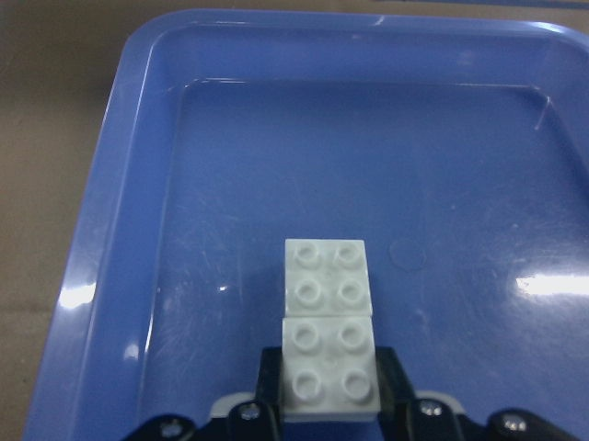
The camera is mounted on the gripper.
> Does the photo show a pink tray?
nope
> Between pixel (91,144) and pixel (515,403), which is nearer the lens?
pixel (515,403)
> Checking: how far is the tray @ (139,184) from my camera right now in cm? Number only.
17.9
